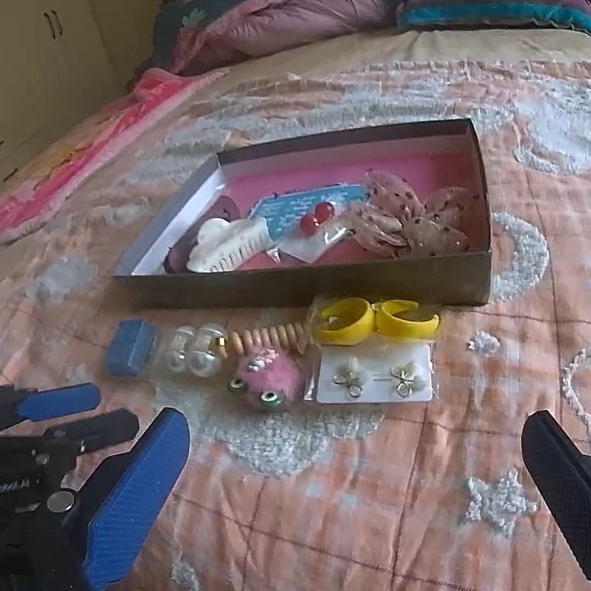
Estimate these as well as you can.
Q1. If the pink charm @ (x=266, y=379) tows the bagged earring card @ (x=386, y=373) behind it, which way is the pair heading in the image, left or right?
A1. left

Q2. Would pulling the pink charm toward the bagged earring card @ (x=386, y=373) mean dragging it to the right in the image?
A2. yes

